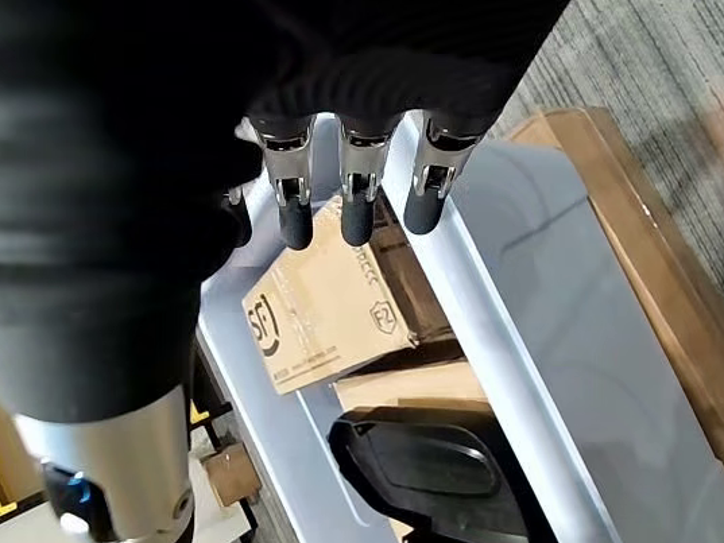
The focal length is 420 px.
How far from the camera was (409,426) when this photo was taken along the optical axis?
0.36 meters

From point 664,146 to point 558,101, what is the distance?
120 millimetres

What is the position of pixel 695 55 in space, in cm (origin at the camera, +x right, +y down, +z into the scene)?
(31.3, -20.2, 43.4)

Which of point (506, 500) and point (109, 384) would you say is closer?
point (109, 384)

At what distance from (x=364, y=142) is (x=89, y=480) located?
4.30 inches

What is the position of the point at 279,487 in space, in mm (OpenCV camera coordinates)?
(-99, 261, 489)

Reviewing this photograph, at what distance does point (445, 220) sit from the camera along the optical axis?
0.22m

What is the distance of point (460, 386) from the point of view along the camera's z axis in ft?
1.08

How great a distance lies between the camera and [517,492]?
0.29m

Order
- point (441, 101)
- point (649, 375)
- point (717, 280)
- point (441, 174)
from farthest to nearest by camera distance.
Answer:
point (717, 280)
point (649, 375)
point (441, 174)
point (441, 101)

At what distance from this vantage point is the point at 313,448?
0.52m

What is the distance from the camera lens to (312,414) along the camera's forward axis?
528 mm

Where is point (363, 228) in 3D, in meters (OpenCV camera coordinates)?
(0.000, -0.018, 0.177)

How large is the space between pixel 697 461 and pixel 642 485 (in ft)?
0.39

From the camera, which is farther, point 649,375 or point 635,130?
point 635,130

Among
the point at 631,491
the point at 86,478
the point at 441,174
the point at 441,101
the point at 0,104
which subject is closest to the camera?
the point at 0,104

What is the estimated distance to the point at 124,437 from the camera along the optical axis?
0.06 m

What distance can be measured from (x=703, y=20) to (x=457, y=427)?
0.44 m

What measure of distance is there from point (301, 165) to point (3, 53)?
101 millimetres

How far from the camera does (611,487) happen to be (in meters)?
0.26

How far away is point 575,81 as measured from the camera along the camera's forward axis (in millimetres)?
506

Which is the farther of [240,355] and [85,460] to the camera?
[240,355]

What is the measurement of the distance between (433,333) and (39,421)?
0.927 feet
